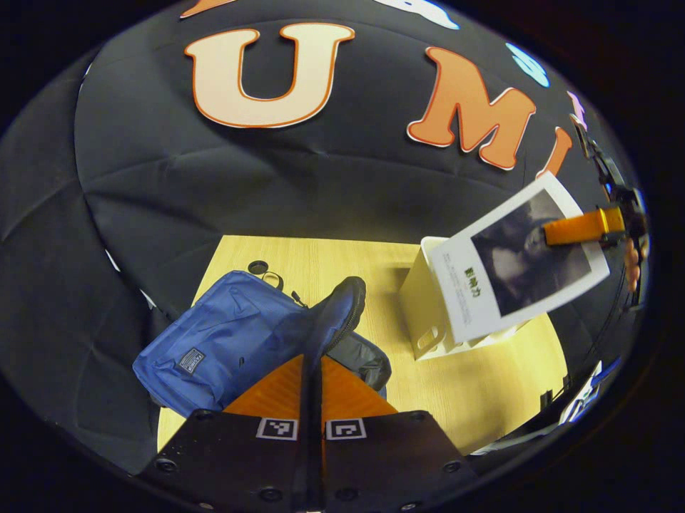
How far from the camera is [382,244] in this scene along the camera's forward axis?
29.01 inches

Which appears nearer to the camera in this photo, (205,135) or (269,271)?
(205,135)

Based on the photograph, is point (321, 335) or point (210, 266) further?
point (210, 266)

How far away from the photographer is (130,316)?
0.470 metres

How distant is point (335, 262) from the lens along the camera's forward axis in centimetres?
65.2

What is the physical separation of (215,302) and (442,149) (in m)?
0.603

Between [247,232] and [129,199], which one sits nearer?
[129,199]

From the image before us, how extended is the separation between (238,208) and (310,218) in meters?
0.203

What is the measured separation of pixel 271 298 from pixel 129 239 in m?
0.515

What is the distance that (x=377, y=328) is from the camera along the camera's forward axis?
0.506 metres

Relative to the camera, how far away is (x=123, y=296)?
0.458 metres

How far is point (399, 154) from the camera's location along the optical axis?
0.465 meters

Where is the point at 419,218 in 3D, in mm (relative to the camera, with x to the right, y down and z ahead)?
(235, -129, 651)

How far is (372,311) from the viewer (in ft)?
1.780

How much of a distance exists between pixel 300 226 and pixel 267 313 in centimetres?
35.3

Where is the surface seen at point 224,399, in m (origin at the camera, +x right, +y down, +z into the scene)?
(-0.156, 0.232, 0.230)

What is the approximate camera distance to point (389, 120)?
0.390 metres
